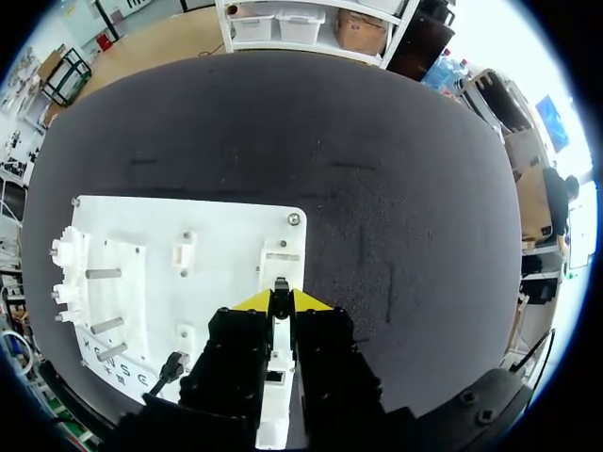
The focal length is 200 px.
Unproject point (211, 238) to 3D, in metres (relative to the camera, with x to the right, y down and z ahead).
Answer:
(-0.062, 0.015, 0.148)

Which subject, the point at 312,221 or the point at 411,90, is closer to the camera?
the point at 312,221

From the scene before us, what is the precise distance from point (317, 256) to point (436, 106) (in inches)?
11.15

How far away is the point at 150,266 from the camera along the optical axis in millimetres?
140

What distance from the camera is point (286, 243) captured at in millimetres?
149

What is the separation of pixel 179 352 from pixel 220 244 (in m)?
0.10

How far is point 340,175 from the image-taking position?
171 mm

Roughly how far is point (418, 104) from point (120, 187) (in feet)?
1.27

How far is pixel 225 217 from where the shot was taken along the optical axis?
5.98 inches

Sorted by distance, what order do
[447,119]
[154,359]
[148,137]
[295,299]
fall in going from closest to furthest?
[295,299] → [154,359] → [148,137] → [447,119]

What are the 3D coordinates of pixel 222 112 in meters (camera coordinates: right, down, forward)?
(-0.070, -0.111, 0.177)

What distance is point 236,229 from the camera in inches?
5.94

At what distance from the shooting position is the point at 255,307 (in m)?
0.09

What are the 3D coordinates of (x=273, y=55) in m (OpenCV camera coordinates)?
(-0.022, -0.219, 0.197)

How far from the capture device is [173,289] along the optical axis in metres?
0.14

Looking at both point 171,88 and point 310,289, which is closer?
point 310,289

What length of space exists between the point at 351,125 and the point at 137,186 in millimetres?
230

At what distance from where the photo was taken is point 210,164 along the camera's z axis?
0.546 feet

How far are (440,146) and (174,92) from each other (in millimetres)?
341

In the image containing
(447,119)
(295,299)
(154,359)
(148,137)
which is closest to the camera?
(295,299)

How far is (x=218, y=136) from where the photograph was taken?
17.2 cm

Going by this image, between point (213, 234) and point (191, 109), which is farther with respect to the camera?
point (191, 109)

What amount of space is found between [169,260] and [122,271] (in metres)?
0.06
